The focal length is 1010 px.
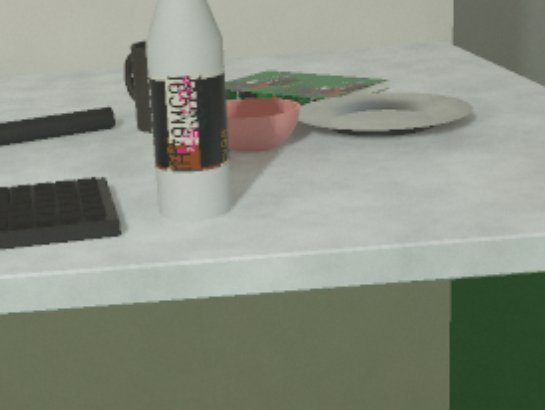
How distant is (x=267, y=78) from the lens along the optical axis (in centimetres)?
131.0

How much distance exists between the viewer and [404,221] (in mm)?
769

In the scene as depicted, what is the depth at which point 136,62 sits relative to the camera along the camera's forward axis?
108.3cm

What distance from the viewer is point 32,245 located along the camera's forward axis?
29.45 inches

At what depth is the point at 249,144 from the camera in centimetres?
97.3

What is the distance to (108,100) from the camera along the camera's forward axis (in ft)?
4.232

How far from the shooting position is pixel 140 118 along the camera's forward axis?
1103 mm

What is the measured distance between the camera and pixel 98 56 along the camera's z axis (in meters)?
1.531

